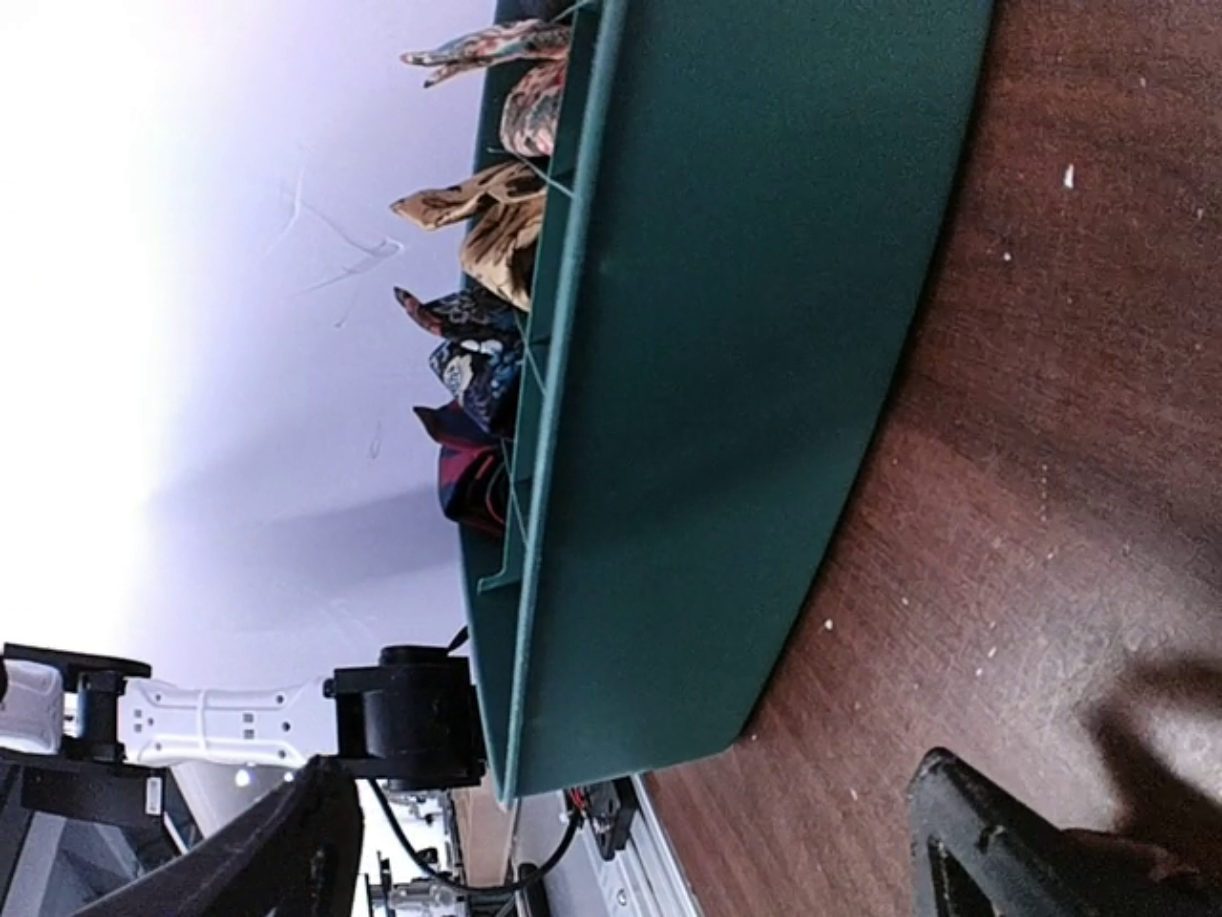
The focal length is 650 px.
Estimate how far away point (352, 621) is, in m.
0.58
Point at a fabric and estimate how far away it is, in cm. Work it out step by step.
Location: (472, 478)
Endpoints: (451, 403), (486, 532)
Span in the image = sqrt((486 - 451)^2 + (532 - 403)^2) = 134 px
True span ≈ 6.5 cm
Depth = focal length * true span / span in the image = 650 * 6.5 / 134 = 31.5 cm
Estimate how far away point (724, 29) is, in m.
0.08
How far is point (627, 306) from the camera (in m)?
0.10
